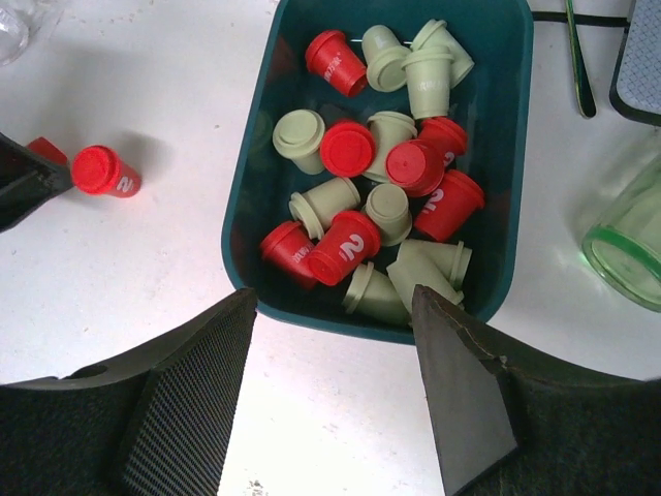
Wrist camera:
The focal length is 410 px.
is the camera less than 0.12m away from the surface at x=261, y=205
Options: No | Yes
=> No
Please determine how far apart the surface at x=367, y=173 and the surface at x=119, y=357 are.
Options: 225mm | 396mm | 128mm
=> 225mm
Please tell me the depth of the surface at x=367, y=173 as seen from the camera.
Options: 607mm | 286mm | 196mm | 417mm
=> 286mm
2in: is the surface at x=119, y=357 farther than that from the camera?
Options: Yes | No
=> Yes
